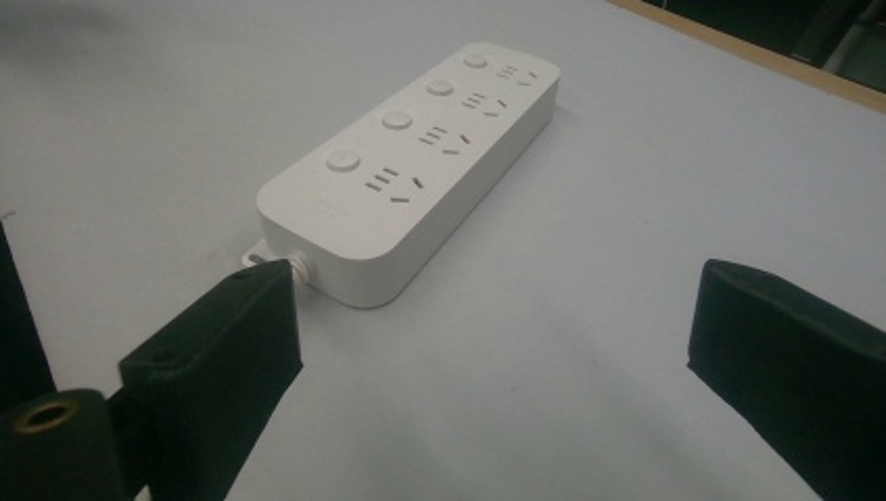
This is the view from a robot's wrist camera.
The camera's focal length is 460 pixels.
How broad is the white power strip? (Unit: centimetres)
7.2 cm
Measure how far the white power strip at (x=366, y=203) and the round button at (x=343, y=161) are from each other. (Unit: centimetres)
2.8 cm
